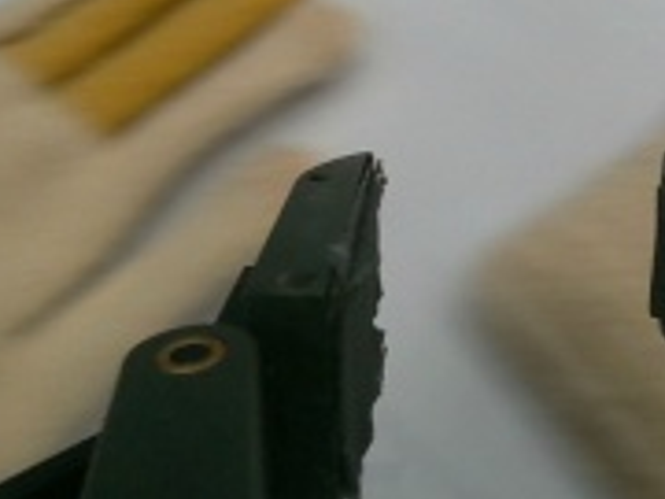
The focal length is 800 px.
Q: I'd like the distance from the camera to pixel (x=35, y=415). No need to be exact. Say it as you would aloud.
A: Fourteen centimetres.
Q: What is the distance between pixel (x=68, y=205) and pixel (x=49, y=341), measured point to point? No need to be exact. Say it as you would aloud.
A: Three centimetres.
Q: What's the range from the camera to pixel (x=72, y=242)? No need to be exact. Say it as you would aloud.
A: Sixteen centimetres.
